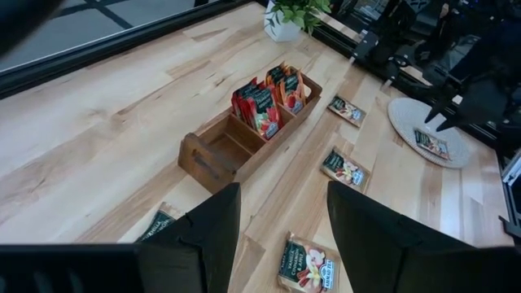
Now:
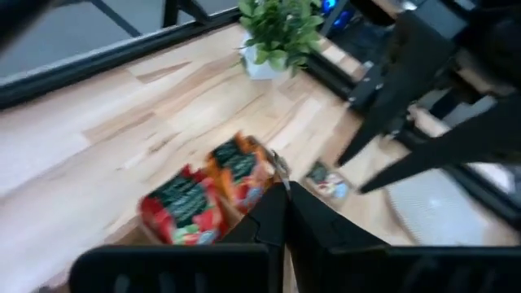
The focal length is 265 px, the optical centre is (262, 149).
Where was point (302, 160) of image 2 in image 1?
[324, 94]
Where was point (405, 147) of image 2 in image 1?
[400, 91]
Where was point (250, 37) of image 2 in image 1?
[274, 3]
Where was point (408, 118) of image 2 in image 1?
[400, 67]
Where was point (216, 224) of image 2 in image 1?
[277, 120]
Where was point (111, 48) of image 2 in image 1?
[171, 16]
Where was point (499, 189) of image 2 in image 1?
hidden
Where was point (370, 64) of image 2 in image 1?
[365, 32]
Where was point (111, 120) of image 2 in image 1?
[182, 65]
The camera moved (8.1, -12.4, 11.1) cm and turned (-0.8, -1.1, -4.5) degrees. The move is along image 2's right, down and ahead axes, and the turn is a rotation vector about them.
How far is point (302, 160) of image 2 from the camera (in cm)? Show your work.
In image 1: (324, 94)
Lens distortion: small
Corrected for the turn = (324, 94) rotated by (0.8, 1.1, 4.5) degrees = (334, 95)
Parallax in y = 95 - 160 = -65 px
Pixels from centre = 95 - 149 = -54 px
Depth = (focal length * move down - pixels from centre * move ahead) / parallax = (265 * (-12.4) - (-54) * 11.1) / (-65) = (-3286 - (-599.4)) / (-65) = -2686.6 / (-65) = 41.3 cm
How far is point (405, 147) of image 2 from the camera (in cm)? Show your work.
In image 1: (400, 91)
Lens distortion: small
Corrected for the turn = (400, 91) rotated by (0.8, 1.1, 4.5) degrees = (411, 98)
Parallax in y = 98 - 147 = -49 px
Pixels from centre = 98 - 149 = -51 px
Depth = (focal length * move down - pixels from centre * move ahead) / parallax = (265 * (-12.4) - (-51) * 11.1) / (-49) = (-3286 - (-566.1)) / (-49) = -2719.9 / (-49) = 55.5 cm
